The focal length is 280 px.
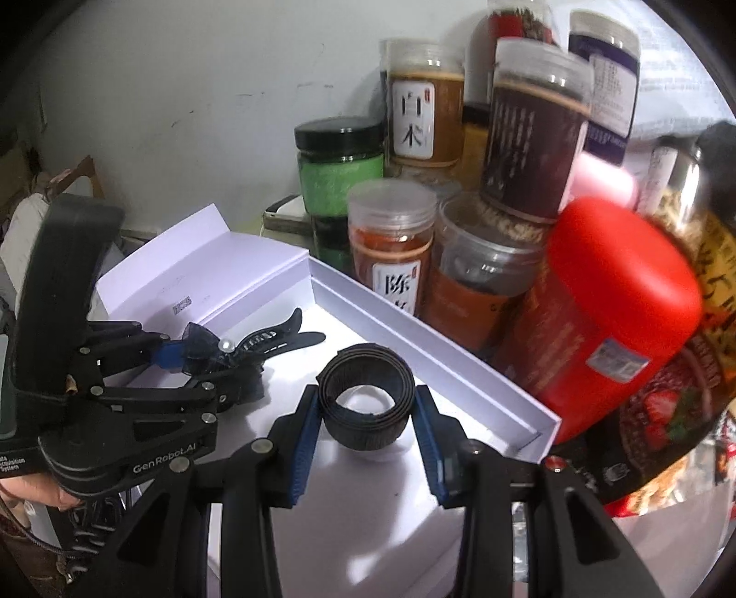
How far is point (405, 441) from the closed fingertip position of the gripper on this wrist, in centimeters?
7.1

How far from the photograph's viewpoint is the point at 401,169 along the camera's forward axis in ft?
0.653

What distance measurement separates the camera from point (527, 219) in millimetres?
136

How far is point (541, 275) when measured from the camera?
0.424ft

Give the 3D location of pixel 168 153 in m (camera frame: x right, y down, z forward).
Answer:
(-0.412, -0.345, 0.410)

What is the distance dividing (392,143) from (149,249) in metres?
0.352

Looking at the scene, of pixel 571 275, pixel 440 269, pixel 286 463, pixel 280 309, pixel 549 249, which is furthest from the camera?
pixel 280 309

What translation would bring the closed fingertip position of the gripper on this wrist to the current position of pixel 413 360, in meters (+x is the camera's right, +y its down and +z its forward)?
(0.034, -0.006, 0.073)

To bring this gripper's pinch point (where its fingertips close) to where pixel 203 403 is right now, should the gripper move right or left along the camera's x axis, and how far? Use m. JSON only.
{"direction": "left", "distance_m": 0.082}

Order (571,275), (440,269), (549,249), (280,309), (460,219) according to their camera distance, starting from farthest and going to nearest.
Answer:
(280,309)
(440,269)
(460,219)
(549,249)
(571,275)

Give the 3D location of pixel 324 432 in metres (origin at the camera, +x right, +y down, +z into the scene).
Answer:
(-0.029, 0.080, 0.186)

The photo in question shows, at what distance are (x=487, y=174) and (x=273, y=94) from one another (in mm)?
320

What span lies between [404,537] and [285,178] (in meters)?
0.441

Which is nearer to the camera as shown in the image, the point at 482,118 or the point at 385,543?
the point at 385,543

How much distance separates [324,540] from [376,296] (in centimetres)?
16.8

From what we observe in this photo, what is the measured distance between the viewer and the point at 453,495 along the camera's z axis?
63mm

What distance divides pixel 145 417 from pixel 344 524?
131mm

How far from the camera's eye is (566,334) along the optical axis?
0.359 feet

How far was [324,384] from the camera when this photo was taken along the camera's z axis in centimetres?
11.3

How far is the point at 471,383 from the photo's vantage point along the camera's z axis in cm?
17.1

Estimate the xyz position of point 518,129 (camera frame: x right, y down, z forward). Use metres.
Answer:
(0.079, -0.097, 0.105)

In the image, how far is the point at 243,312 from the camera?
0.208 metres

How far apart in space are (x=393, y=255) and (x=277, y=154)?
297 mm

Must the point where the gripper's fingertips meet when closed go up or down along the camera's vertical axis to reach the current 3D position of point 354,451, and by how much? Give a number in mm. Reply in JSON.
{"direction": "down", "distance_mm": 54}

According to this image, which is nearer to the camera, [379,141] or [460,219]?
[460,219]

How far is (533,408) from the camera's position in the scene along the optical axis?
137mm

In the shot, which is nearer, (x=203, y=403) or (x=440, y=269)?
(x=203, y=403)
